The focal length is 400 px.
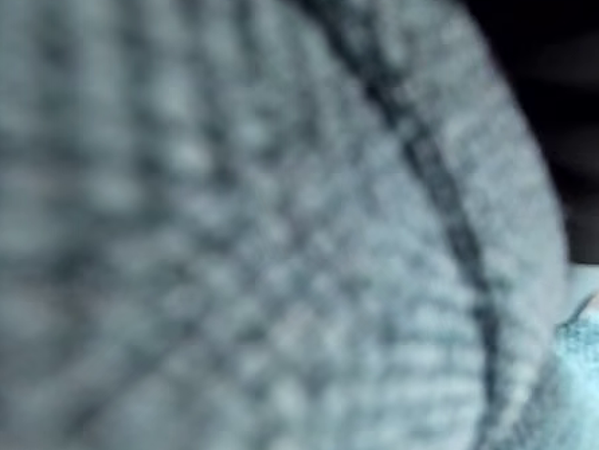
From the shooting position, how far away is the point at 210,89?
4.0 centimetres

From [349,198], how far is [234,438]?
27 millimetres

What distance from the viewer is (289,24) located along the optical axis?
4.3 centimetres

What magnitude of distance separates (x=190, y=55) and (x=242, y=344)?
0.089 ft

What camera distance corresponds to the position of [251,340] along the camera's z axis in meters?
0.039

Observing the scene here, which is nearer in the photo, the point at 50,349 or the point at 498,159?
the point at 50,349

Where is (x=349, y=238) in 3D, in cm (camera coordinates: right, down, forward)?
(0.6, 0.2, 4.6)

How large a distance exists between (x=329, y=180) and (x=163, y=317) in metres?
0.022

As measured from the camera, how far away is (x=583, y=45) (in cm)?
6.5

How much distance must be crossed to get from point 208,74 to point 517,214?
0.048 meters

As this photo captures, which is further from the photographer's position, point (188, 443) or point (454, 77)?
point (454, 77)

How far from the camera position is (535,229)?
0.195 ft

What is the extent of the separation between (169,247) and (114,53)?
0.66 inches

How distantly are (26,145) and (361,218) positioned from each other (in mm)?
31

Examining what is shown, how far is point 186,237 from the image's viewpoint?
38mm

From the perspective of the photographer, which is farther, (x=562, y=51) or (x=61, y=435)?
(x=562, y=51)

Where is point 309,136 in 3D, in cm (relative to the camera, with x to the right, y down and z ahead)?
(0.1, -1.0, 4.5)

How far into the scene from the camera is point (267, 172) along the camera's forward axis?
42mm

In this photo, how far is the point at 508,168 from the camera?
6.0cm

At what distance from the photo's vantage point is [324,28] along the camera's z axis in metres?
0.035

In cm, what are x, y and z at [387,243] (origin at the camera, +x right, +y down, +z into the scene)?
(1.1, 0.2, 4.8)
